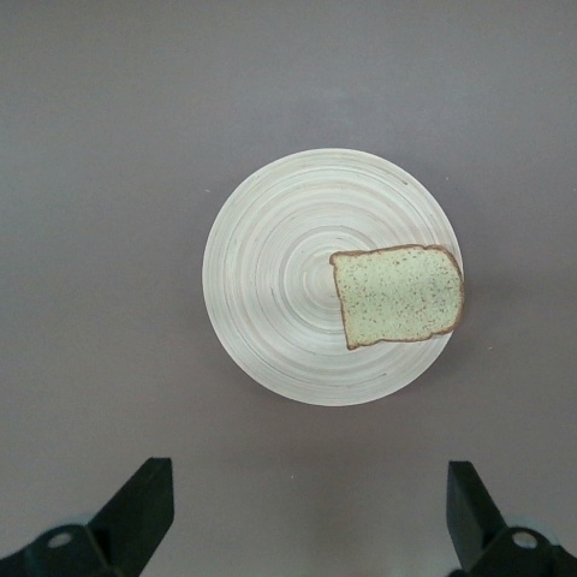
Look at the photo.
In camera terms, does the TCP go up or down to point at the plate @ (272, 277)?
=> up
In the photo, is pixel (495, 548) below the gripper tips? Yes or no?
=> yes
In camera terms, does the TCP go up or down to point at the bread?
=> up
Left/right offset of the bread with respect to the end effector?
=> right: 7.4 cm
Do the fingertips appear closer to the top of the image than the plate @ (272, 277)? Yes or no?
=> no
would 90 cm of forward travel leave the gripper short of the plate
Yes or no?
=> no
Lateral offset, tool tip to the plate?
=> left: 7.3 cm
